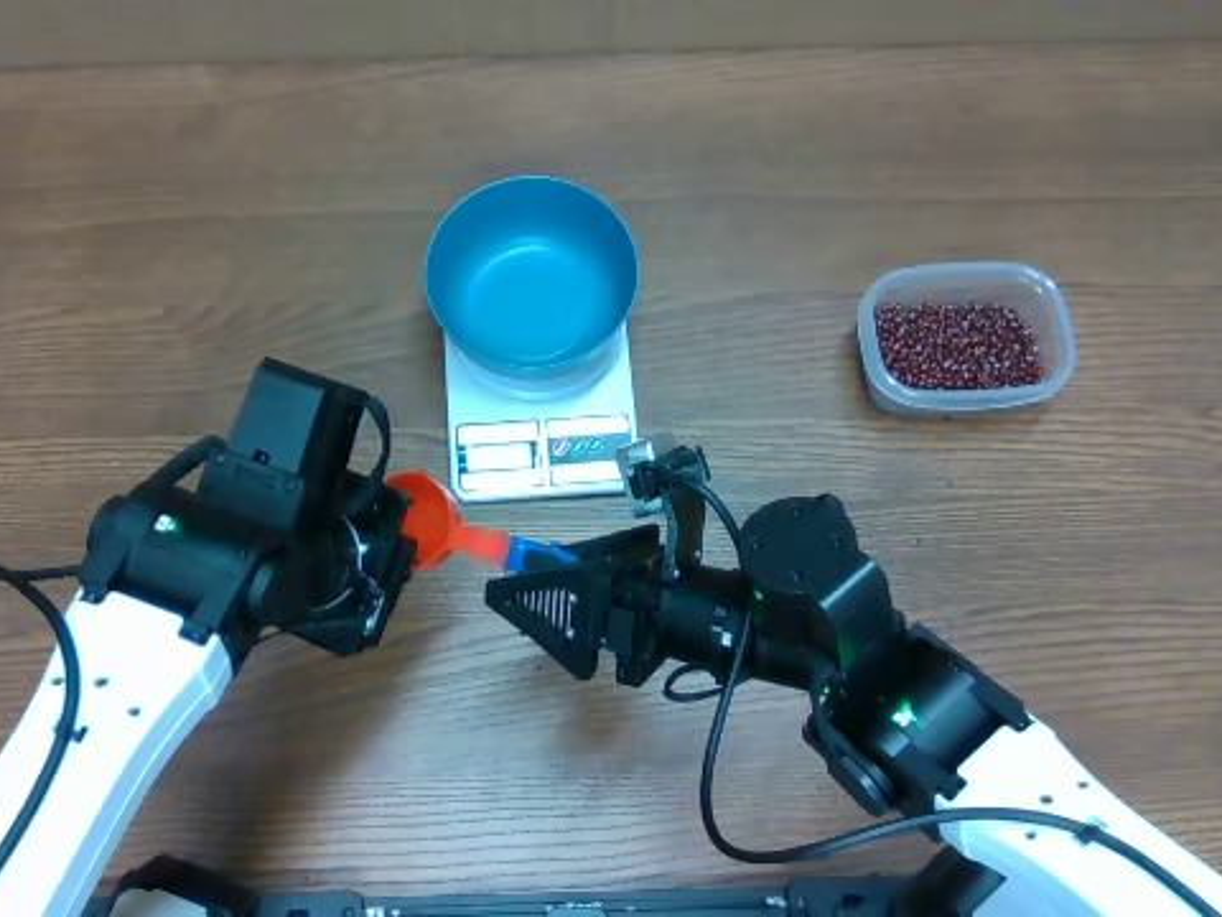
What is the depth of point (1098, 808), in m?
0.512
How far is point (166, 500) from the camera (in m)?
0.505
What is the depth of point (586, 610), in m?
0.636
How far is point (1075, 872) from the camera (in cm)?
49.9
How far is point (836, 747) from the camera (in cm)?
58.1
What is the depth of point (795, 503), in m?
0.577
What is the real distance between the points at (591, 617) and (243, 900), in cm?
27.2
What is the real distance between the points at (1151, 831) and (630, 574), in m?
0.272
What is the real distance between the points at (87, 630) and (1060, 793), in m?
0.428
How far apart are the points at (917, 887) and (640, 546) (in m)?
0.273
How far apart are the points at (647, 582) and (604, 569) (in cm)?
2.5
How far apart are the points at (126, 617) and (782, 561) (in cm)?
30.0
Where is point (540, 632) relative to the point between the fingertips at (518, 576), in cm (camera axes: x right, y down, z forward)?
1.3, 2.7, -4.8
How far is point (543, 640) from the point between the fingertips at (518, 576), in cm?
5.9
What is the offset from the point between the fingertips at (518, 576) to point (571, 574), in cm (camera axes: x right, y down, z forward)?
2.9, -0.9, -7.3
